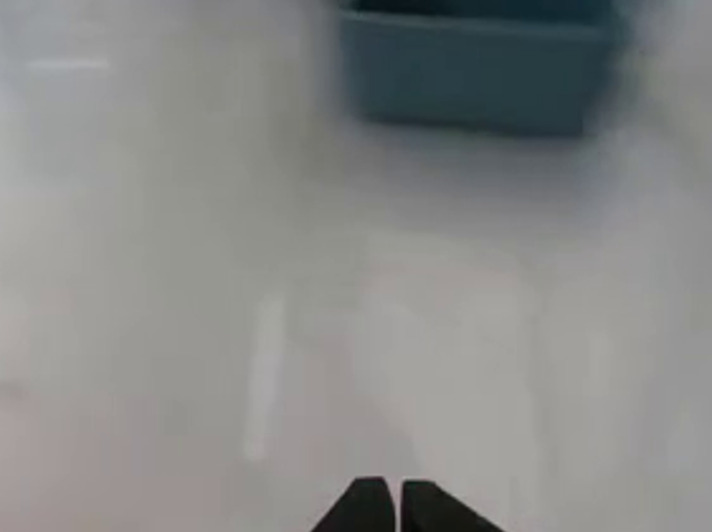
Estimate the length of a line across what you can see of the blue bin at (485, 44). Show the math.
Physical size ~ 12.1 cm
Opposite edges: (340, 15), (628, 33)
Apparent size = sqrt((628 - 340)**2 + (33 - 15)**2) = 289 px
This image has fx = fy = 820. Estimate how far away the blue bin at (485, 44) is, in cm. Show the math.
Depth = focal length * physical size / apparent size = 820 * 12.1 / 289 = 34.3 cm
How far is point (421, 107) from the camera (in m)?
0.386
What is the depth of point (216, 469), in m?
0.288
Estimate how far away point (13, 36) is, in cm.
46.6
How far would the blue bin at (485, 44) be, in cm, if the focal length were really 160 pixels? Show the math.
Depth = focal length * physical size / apparent size = 160 * 12.1 / 289 = 6.7 cm
